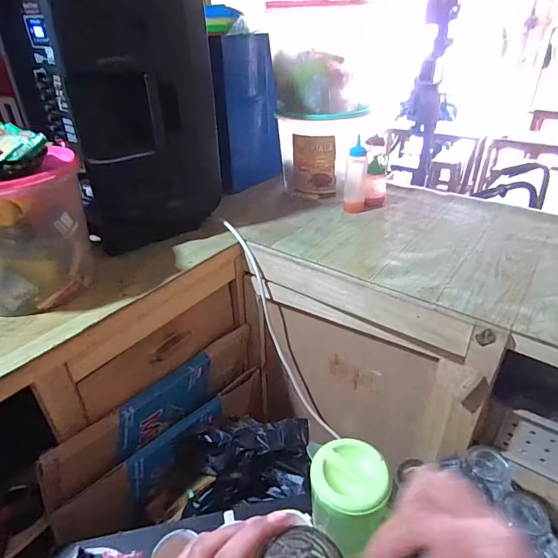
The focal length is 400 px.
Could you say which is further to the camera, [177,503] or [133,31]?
[177,503]

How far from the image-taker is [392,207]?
1.103 metres

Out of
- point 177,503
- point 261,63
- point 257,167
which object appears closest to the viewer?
point 177,503

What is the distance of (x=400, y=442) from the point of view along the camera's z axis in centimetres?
94.0

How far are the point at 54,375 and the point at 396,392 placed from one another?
0.701 m

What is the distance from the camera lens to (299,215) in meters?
1.082

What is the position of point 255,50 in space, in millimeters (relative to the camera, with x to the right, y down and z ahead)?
(-71, -692, 1220)

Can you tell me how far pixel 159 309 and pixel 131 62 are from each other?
463 mm

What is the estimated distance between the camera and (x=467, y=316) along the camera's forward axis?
69.4cm

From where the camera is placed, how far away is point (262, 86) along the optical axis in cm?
128.8

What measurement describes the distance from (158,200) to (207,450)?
58.3 cm

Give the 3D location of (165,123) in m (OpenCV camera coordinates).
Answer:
(-0.229, -0.314, 0.814)

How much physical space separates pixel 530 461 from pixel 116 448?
0.812 meters

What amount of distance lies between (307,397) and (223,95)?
83.4cm

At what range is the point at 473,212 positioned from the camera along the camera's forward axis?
3.479ft

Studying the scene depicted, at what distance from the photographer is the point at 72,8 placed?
66.3 cm

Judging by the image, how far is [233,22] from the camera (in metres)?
1.083

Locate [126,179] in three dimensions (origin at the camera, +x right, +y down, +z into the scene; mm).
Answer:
(-313, -204, 829)

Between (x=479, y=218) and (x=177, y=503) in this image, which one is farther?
(x=479, y=218)

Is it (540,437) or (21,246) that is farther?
(540,437)

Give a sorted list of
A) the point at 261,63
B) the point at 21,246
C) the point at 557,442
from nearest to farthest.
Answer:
the point at 21,246 → the point at 557,442 → the point at 261,63

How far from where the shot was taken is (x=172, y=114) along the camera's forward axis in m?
0.815

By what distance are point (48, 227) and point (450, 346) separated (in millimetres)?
731
